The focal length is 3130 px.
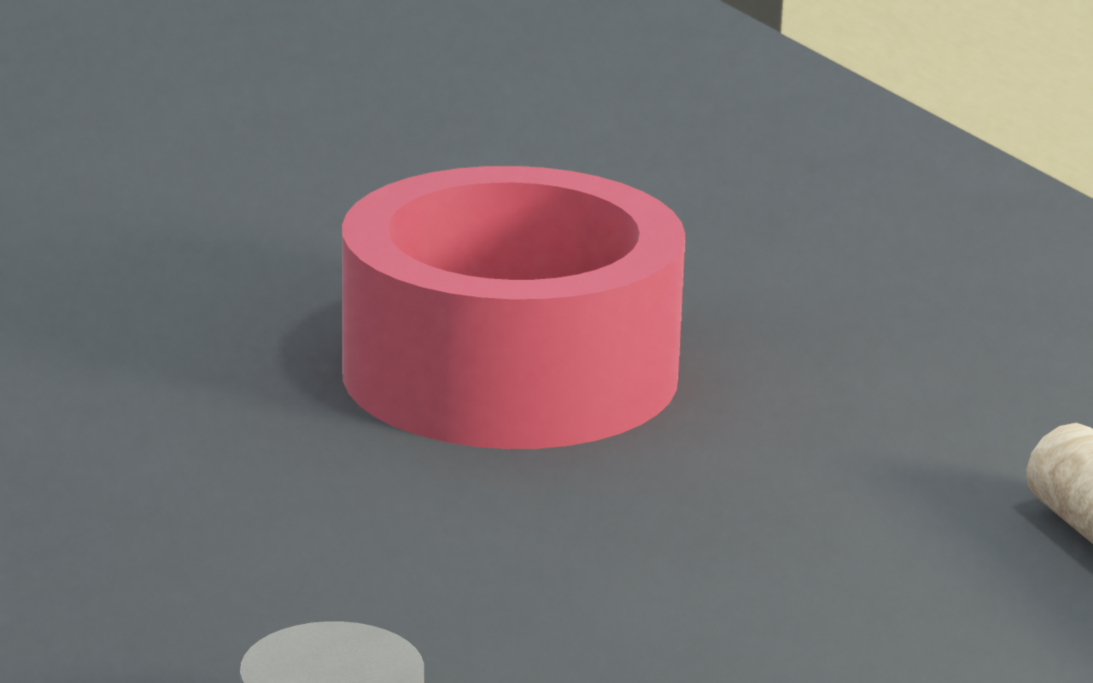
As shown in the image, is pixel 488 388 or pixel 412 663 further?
pixel 488 388

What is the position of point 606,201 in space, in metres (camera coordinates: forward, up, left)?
(0.966, 0.043, -0.019)

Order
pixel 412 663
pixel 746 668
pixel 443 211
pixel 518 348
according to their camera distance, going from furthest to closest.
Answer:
pixel 443 211, pixel 518 348, pixel 746 668, pixel 412 663

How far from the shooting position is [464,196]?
38.40 inches

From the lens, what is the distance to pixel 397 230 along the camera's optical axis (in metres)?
0.957

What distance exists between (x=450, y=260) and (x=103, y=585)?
0.193m

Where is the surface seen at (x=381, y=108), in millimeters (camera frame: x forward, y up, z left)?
(1169, 87, 62)

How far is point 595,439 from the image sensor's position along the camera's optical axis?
3.025ft

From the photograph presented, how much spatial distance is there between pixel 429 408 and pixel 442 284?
39 millimetres

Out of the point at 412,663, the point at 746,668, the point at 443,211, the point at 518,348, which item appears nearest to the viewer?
the point at 412,663

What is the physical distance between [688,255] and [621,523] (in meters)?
0.194

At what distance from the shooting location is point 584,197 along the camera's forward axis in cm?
97.2

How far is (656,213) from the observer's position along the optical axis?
957mm

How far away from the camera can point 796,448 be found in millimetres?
921

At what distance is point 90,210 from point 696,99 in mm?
247

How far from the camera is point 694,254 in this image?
1051 mm

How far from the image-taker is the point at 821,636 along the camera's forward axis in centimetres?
82.2

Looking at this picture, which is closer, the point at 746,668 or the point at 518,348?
the point at 746,668

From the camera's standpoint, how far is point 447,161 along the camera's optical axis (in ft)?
3.682

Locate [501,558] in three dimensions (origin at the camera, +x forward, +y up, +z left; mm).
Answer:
(855, -59, 12)

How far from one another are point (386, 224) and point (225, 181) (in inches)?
6.71

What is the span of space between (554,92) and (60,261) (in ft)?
0.780

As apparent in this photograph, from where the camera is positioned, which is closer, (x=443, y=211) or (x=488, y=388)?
(x=488, y=388)
